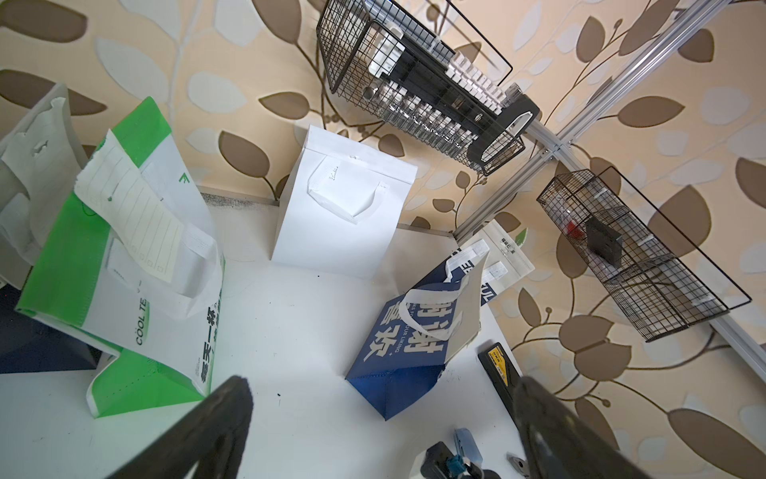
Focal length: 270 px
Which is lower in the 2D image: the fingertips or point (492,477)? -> Point (492,477) is lower in the 2D image.
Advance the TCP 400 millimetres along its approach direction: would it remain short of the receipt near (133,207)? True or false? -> false
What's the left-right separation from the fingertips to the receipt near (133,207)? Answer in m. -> Estimate: 0.214 metres left.
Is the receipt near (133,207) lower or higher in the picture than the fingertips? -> In the picture, the receipt near (133,207) appears higher than the fingertips.
